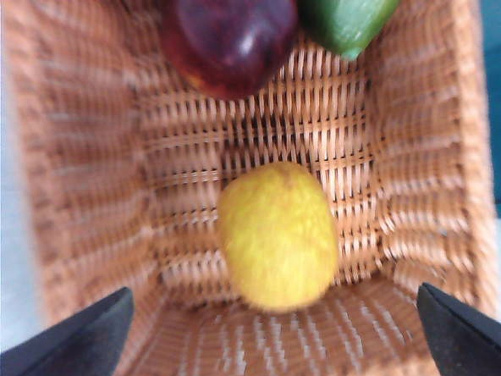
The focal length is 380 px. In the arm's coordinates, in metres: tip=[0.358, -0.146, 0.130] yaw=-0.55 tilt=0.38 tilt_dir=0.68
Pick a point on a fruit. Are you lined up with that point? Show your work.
Fruit: at (277, 232)
Where the gripper would land: (264, 268)
Offset right in the image ≈ 0.007 m
Offset up in the image ≈ 0.016 m
Image right, in the arm's axes = (cos(yaw), sin(yaw)) = (cos(-0.55), sin(-0.55)) = (0.853, -0.523)
Image up, in the arm's axes = (-sin(yaw), cos(yaw)) = (0.523, 0.853)
Move = offset right × image right + offset up × image up = 0.007 × (0.853, -0.523) + 0.016 × (0.523, 0.853) = (0.014, 0.010) m
Goal = tip + move = (0.358, -0.146) + (0.014, 0.010) = (0.372, -0.136) m
Distance to move = √(0.014² + 0.010²) = 0.017 m
Lined up (within 0.02 m)? 0.017 < 0.02, so yes
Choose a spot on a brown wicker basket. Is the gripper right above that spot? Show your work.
Brown wicker basket: at (130, 154)
Where the gripper would land: (264, 268)
Offset right in the image ≈ -0.066 m
Offset up in the image ≈ 0.056 m
Image right, in the arm's axes = (cos(yaw), sin(yaw)) = (cos(-0.55), sin(-0.55)) = (0.853, -0.523)
Image up, in the arm's axes = (-sin(yaw), cos(yaw)) = (0.523, 0.853)
Move = offset right × image right + offset up × image up = -0.066 × (0.853, -0.523) + 0.056 × (0.523, 0.853) = (-0.027, 0.082) m
Goal = tip + move = (0.358, -0.146) + (-0.027, 0.082) = (0.331, -0.064) m
Distance to move = √((-0.027)² + 0.082²) = 0.086 m
Lined up (within 0.02 m)? 0.086 ≥ 0.02, so no
